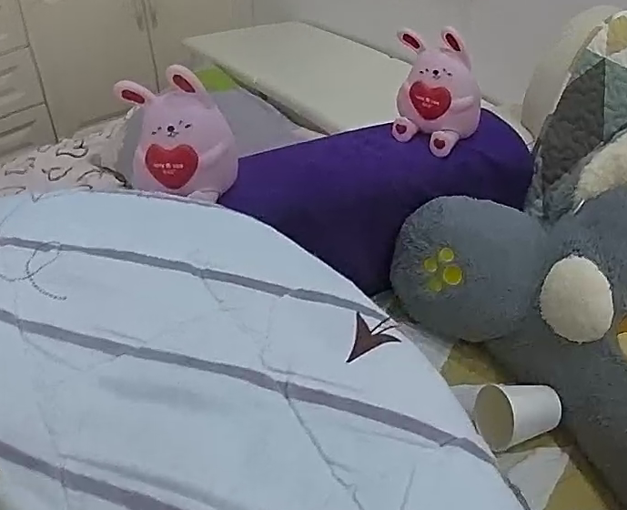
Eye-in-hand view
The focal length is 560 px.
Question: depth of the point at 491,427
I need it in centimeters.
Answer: 57.8 centimeters

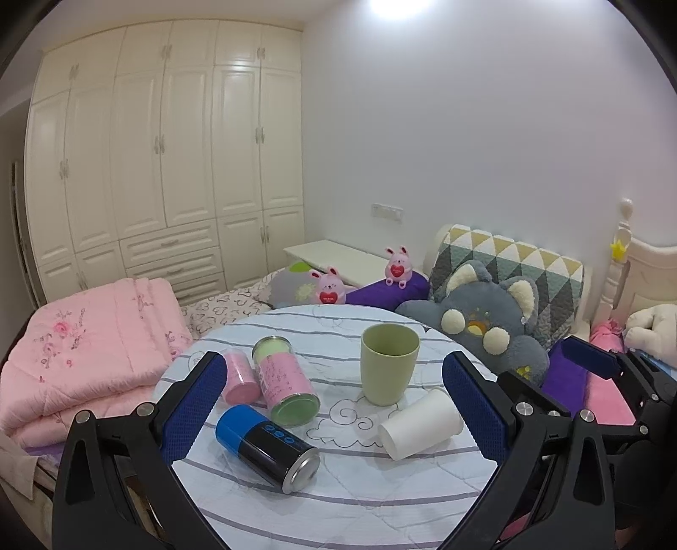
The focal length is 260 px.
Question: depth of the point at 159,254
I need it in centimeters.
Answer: 159.6 centimeters

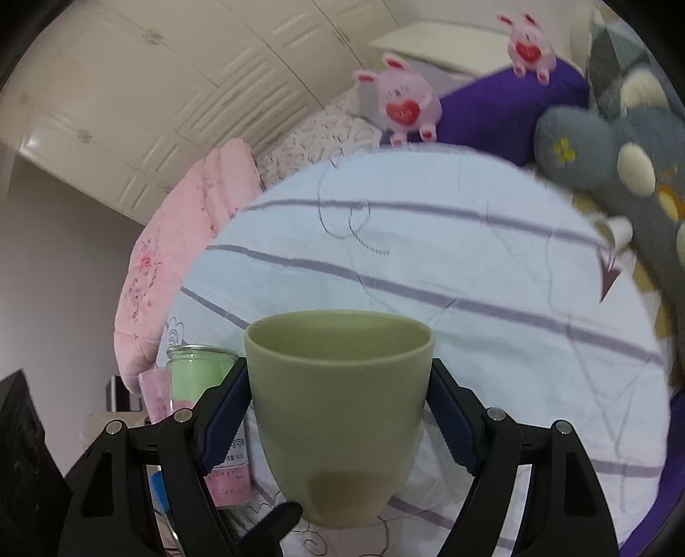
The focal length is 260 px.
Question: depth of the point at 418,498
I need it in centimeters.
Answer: 11.4 centimeters

